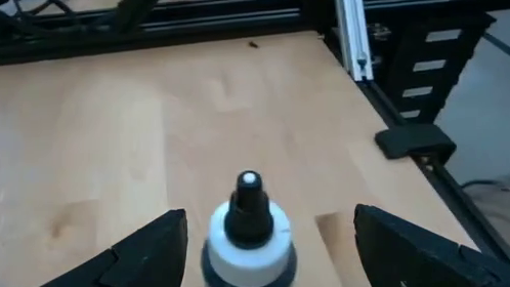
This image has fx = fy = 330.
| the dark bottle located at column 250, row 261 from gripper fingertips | 2.0 centimeters |
